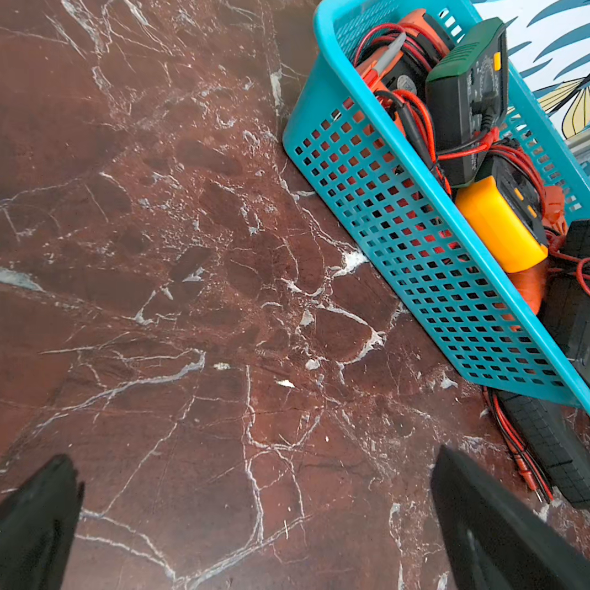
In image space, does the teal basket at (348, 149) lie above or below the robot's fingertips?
above
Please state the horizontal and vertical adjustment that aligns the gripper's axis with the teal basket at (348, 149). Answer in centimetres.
6.6 cm to the right and 3.1 cm up
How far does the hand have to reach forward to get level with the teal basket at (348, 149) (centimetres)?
21.0 cm
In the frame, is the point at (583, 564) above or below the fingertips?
below
